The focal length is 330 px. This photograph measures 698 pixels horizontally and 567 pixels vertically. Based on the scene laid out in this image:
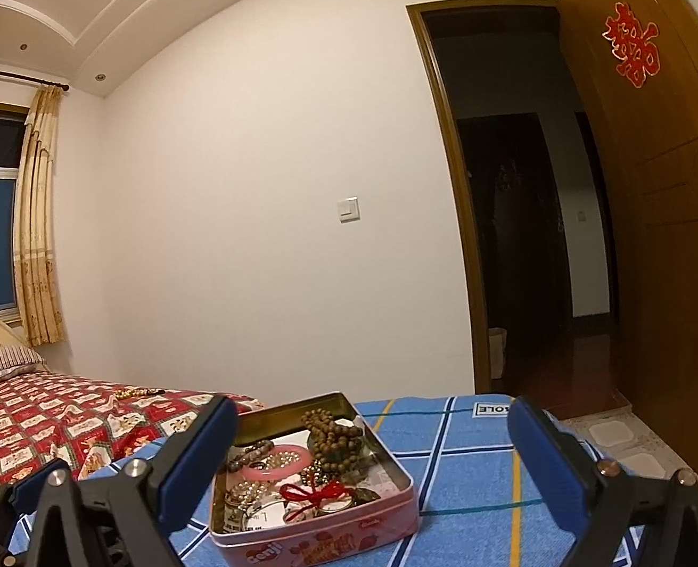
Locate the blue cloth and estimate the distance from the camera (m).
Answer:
[465, 475], 0.234 m

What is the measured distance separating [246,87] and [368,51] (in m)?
0.658

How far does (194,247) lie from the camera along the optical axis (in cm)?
159.9

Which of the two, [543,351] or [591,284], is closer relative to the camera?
[543,351]

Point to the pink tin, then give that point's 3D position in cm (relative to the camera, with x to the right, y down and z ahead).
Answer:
(326, 544), at (-1.8, 16.9, 16.3)

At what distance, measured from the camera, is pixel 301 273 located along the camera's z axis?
4.693ft

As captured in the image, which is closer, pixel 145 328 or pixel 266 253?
pixel 266 253

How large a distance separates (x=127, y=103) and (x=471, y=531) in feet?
9.351

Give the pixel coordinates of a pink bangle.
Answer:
[273, 467]

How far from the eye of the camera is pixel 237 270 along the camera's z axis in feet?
5.007

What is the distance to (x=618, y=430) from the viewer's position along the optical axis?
0.938 meters

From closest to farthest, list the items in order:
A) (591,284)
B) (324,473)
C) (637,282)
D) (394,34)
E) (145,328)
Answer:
(324,473) < (637,282) < (394,34) < (145,328) < (591,284)

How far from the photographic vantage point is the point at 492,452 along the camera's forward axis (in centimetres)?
25.3

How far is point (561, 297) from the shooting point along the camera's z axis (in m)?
2.452

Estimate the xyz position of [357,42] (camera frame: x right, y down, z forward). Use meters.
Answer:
(0.020, -1.174, 1.267)

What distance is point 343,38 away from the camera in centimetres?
128.4

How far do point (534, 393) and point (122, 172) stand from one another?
297.8 cm

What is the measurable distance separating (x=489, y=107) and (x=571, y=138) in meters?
0.832

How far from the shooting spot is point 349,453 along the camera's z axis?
0.267m

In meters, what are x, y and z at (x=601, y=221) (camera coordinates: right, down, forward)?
(2.275, -0.619, 2.284)
